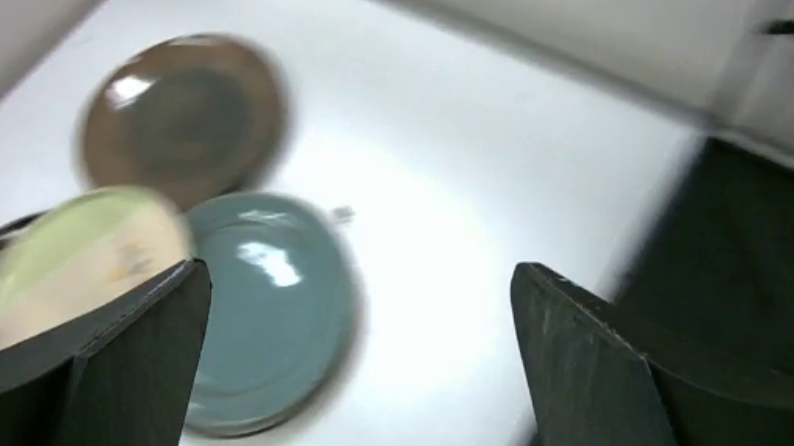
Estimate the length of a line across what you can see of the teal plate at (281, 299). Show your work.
Physical size ≈ 21.5 cm
Edge pixels: (270, 194), (270, 426)
Size in the image = 426 - 194 = 232 px
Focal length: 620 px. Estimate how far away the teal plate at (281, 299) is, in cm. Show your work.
Depth = focal length * physical size / size in the image = 620 * 21.5 / 232 = 57.5 cm
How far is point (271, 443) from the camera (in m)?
0.528
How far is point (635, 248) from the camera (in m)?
0.561
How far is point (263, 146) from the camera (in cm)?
66.0
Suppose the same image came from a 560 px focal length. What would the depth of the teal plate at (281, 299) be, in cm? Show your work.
Depth = focal length * physical size / size in the image = 560 * 21.5 / 232 = 51.9 cm
